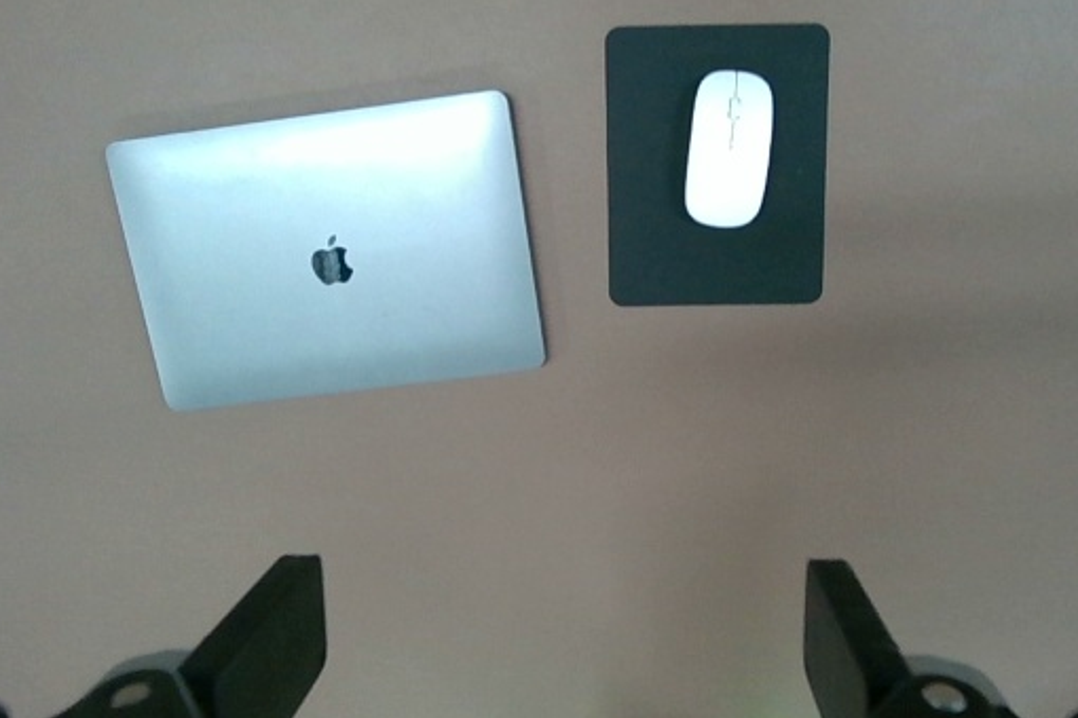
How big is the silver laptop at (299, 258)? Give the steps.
Actual size ≈ 30.5 cm
Edge pixels: (136, 281), (526, 227)
Size in pixels = √((526 - 136)² + (281 - 227)²) = 394 px
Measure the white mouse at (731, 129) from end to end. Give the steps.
Actual size ≈ 11.4 cm
Edge pixels: (720, 227), (738, 70)
Size in pixels = √((738 - 720)² + (227 - 70)²) = 158 px
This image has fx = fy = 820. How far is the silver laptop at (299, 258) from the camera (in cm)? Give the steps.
Distance = focal length × actual size / size in pixels = 820 × 30.5 / 394 = 63.5 cm
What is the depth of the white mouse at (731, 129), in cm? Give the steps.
Distance = focal length × actual size / size in pixels = 820 × 11.4 / 158 = 59.2 cm
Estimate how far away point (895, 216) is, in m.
0.62
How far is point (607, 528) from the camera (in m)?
0.67
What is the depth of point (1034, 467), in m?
0.66
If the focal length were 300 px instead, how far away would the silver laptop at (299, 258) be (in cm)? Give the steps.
Distance = focal length × actual size / size in pixels = 300 × 30.5 / 394 = 23.2 cm
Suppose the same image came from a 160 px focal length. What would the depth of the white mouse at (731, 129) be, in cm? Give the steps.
Distance = focal length × actual size / size in pixels = 160 × 11.4 / 158 = 11.5 cm
